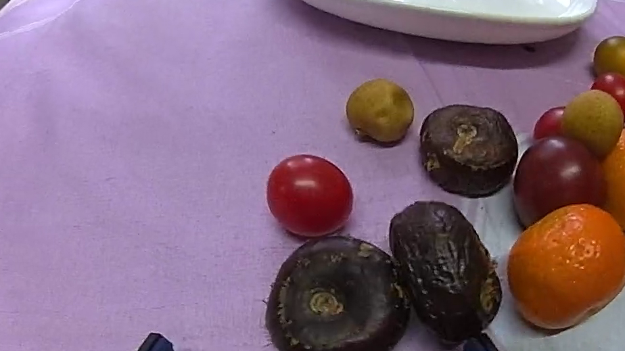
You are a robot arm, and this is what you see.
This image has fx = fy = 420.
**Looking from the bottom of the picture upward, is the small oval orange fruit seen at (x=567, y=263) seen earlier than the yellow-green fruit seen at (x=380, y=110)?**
yes

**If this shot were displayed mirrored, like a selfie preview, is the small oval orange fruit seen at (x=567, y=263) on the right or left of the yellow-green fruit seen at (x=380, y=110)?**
left

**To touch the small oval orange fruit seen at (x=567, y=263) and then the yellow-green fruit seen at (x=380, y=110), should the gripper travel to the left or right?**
left

